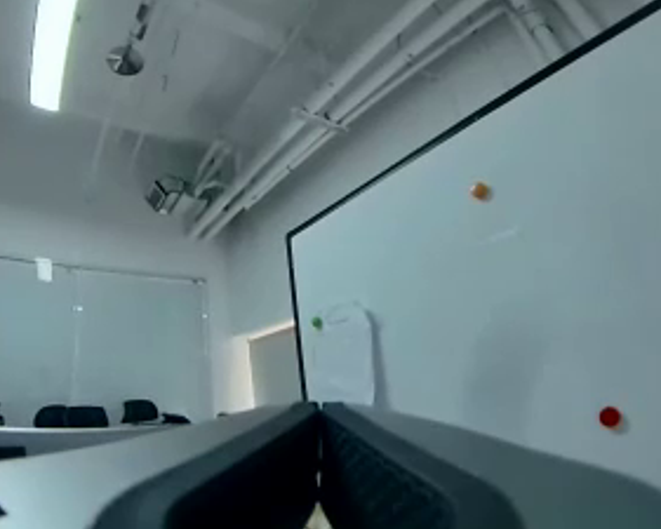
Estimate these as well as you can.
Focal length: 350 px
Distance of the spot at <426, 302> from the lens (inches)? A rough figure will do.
Approx. 26 in.

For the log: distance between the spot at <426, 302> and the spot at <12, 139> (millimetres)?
Approx. 3847 mm.

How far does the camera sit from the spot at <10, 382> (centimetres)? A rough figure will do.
Approx. 213 cm.

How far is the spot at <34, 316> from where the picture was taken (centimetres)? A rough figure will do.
Approx. 238 cm.

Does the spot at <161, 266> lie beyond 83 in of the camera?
Yes.

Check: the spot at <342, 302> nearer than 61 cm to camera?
No.

